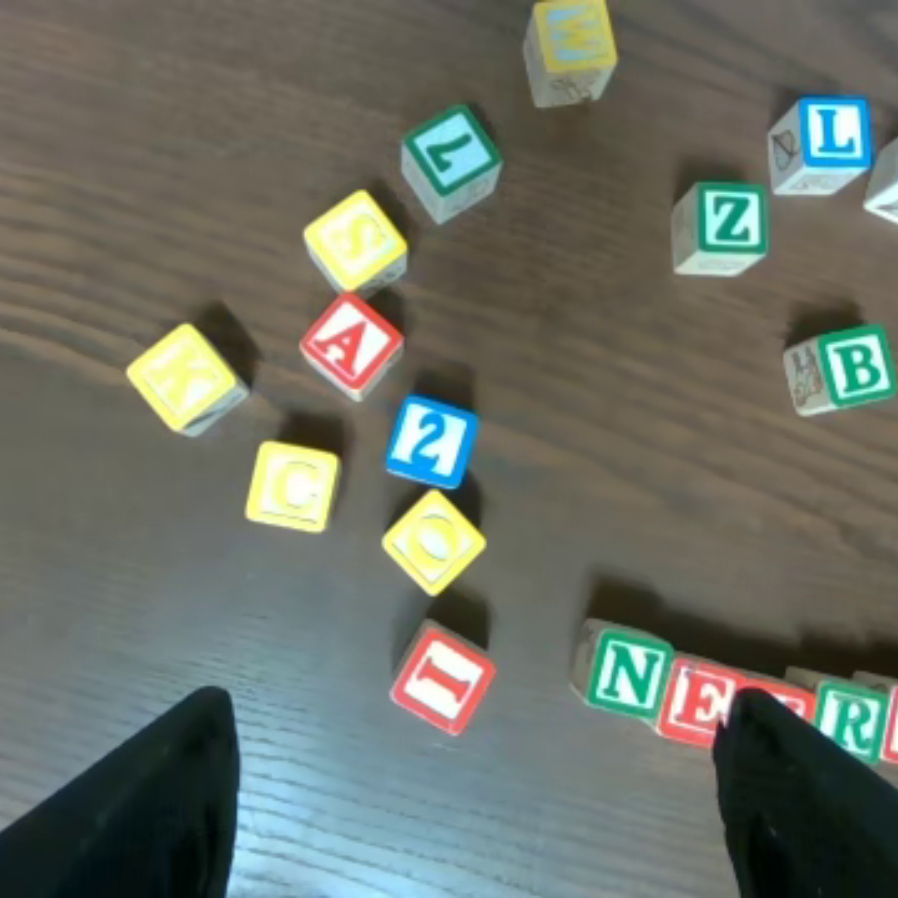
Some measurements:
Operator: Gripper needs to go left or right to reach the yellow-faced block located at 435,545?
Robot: Hmm, left.
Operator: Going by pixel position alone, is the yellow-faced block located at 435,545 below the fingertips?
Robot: No.
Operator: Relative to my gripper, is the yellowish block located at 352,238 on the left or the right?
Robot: It's left for the yellowish block located at 352,238.
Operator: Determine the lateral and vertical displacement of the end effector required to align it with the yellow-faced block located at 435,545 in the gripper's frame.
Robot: You'd move 14 millimetres left and 95 millimetres down.
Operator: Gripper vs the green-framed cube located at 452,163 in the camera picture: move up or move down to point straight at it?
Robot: Up, in the image.
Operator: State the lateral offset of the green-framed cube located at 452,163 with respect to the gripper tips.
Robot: 8 millimetres left, more or less.
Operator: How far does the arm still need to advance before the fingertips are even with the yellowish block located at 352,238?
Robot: Around 246 millimetres to go.
